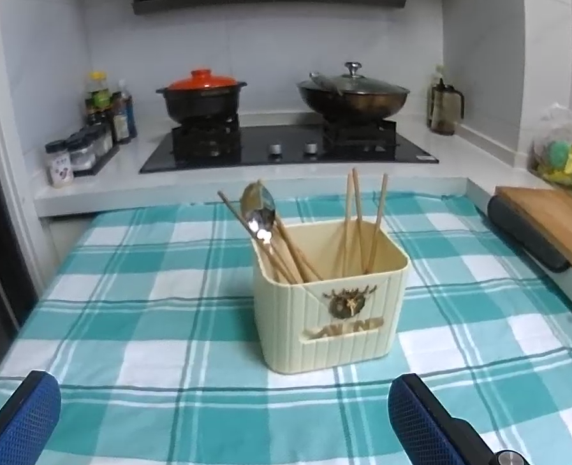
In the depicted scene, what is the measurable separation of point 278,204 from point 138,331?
43.3 centimetres

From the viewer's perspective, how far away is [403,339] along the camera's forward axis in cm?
47.6

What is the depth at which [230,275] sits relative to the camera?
23.63 inches

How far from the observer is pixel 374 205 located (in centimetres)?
83.1

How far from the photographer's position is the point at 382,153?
39.17 inches

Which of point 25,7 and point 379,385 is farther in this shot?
point 25,7

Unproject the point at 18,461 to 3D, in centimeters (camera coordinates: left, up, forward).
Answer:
(6.3, -5.6, 6.7)

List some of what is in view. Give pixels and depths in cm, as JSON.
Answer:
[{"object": "utensil holder", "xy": [330, 310], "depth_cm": 39.0}]

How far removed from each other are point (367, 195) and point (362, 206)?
0.151 feet

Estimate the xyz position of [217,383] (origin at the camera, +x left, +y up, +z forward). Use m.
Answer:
(0.073, -0.166, 0.409)

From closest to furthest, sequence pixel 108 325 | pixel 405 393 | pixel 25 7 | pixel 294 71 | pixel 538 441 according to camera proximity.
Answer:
1. pixel 405 393
2. pixel 538 441
3. pixel 108 325
4. pixel 25 7
5. pixel 294 71

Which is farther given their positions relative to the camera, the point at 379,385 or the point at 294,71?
the point at 294,71

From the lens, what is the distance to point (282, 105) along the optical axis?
132.5 centimetres

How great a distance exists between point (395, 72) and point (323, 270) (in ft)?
3.48

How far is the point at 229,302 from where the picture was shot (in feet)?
1.77

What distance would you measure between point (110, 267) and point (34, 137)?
1.459 ft

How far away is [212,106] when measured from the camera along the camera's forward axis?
0.98 metres

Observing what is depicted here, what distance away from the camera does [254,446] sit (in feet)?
1.10
